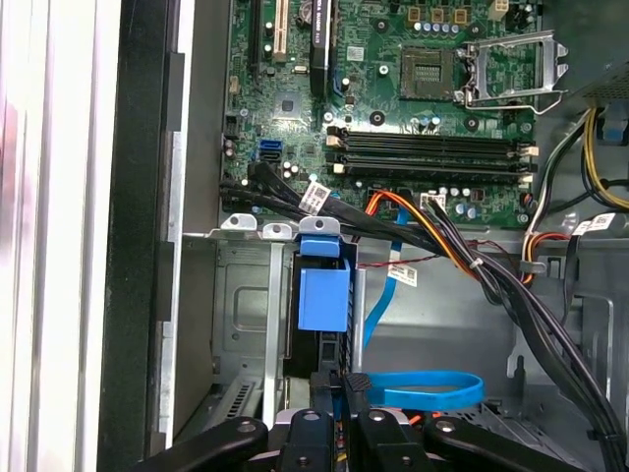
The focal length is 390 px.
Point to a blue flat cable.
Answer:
[423,388]

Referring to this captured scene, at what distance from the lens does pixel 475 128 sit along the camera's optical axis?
31.0cm

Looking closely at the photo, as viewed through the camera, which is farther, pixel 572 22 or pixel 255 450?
pixel 572 22

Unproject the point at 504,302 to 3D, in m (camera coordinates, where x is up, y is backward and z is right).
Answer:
(-0.038, -0.244, 0.121)

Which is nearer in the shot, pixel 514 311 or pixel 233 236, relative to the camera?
pixel 233 236

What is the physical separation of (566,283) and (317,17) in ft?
0.75

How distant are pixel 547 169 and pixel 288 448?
11.91 inches

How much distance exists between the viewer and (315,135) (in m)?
0.31

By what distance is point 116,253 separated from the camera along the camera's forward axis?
0.15 metres

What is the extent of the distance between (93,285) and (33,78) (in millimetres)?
187

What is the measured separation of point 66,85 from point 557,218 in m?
0.43

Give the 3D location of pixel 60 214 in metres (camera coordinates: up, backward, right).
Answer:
(0.023, -0.329, -0.216)

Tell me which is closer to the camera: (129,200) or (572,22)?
(129,200)

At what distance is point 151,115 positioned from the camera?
0.15 m

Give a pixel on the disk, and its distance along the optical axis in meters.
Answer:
[323,296], 0.167 meters

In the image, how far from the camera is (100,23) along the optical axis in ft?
1.09

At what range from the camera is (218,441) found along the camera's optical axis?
99 millimetres

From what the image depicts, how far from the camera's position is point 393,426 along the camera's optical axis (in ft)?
0.36

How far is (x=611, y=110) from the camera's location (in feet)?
1.03
